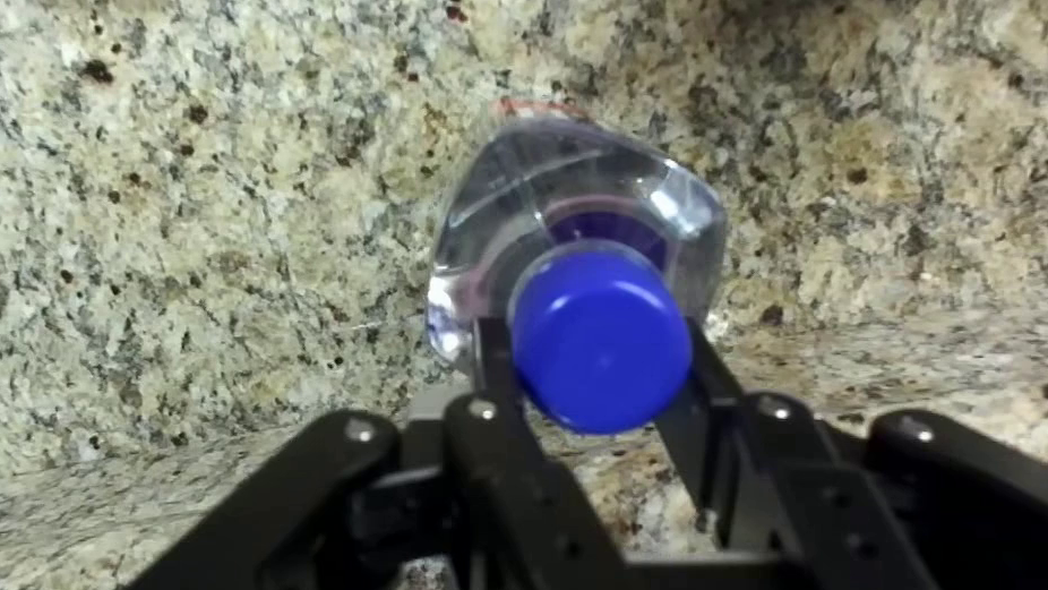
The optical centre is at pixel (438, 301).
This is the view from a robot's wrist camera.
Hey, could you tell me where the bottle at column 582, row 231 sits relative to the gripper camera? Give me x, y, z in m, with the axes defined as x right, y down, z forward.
(0.028, -0.014, 0.165)
